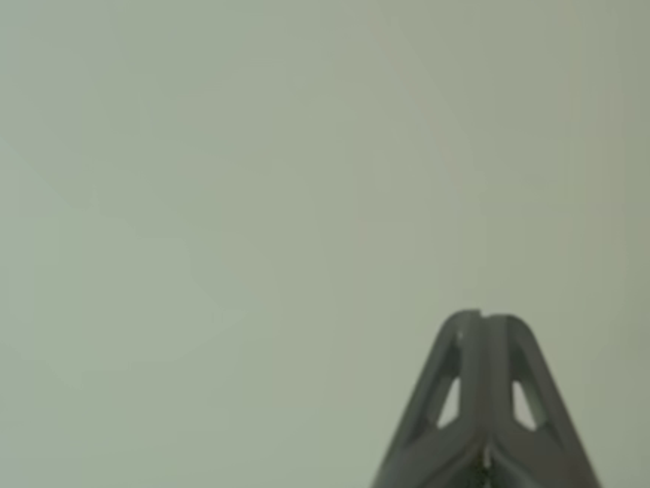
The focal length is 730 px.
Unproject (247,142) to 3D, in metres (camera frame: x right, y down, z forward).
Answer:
(-0.077, -0.105, 0.793)

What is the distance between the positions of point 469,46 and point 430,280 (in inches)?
10.90

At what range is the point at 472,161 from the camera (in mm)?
778

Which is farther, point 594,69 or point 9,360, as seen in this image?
point 9,360

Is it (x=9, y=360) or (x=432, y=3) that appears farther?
(x=9, y=360)

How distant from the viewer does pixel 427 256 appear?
0.84 meters

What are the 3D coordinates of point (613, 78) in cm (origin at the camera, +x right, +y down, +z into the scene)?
(29.5, -17.2, 71.8)

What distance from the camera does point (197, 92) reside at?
772mm

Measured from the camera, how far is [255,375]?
0.94 m

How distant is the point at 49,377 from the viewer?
96.6cm

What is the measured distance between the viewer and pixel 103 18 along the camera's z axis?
29.33 inches

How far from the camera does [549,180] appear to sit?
2.559 ft

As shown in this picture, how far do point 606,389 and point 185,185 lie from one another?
58.5cm

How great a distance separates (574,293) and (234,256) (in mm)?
404

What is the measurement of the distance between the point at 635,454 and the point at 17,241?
0.84 m

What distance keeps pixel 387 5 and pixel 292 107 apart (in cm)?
14.2

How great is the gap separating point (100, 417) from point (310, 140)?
477 millimetres

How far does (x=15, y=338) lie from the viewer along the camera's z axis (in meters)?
0.94

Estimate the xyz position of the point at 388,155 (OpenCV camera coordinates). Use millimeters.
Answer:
(69, -94, 785)

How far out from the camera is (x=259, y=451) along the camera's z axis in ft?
3.31
